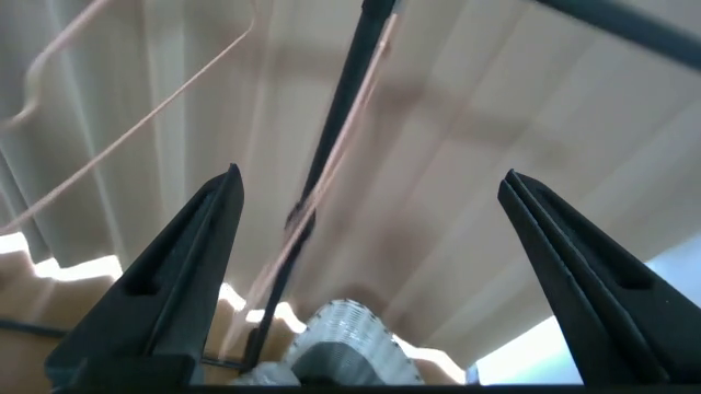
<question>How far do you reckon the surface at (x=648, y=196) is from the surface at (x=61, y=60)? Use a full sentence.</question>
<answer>A straight line from the surface at (x=648, y=196) to the surface at (x=61, y=60) would be 43.0 inches long.</answer>
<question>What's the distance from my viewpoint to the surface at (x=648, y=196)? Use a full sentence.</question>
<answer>The surface at (x=648, y=196) has a depth from the camera of 26.5 inches.</answer>
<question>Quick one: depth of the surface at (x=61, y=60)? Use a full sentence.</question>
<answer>In camera coordinates, the surface at (x=61, y=60) has a depth of 23.9 inches.</answer>
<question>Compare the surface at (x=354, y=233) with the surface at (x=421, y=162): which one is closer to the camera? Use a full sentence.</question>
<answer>The nearer to the camera, of the surface at (x=354, y=233) and the surface at (x=421, y=162), is the surface at (x=421, y=162).</answer>
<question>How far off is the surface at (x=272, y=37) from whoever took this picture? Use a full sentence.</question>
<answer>The camera depth at the surface at (x=272, y=37) is 22.3 inches.</answer>
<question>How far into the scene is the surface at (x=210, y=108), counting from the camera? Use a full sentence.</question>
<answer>The distance from the camera to the surface at (x=210, y=108) is 26.6 inches.</answer>
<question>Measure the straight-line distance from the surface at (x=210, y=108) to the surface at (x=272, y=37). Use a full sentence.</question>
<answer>The Euclidean distance from the surface at (x=210, y=108) to the surface at (x=272, y=37) measures 7.8 inches.</answer>
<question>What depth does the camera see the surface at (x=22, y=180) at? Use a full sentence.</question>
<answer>Looking through the camera, the surface at (x=22, y=180) is about 32.6 inches away.</answer>
